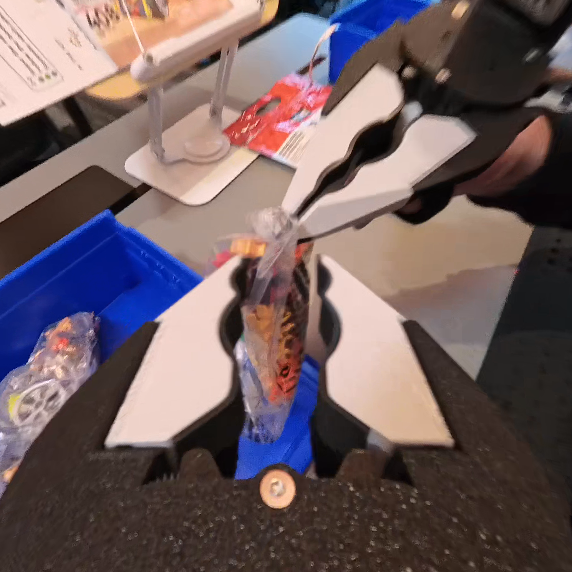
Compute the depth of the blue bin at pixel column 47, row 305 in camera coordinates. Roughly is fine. 30 cm
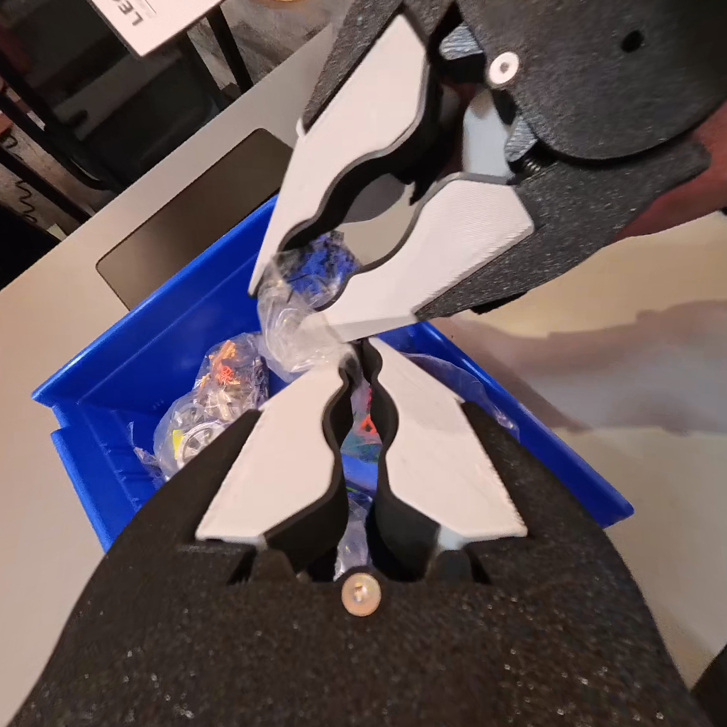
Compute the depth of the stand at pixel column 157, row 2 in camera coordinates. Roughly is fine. 20 cm
